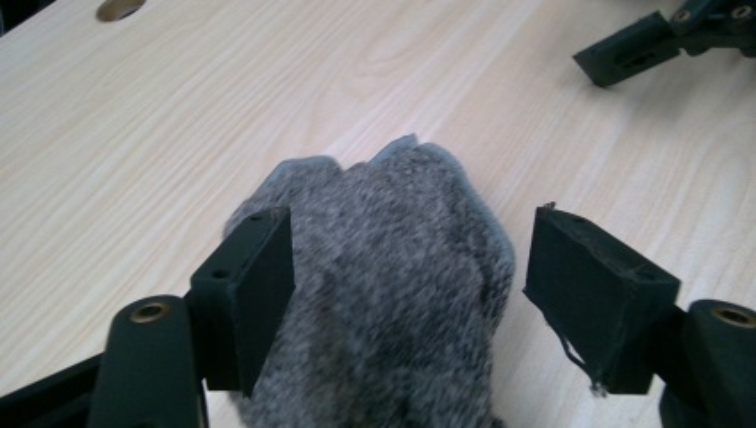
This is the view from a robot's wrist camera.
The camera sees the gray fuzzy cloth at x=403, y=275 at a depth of 15 centimeters.
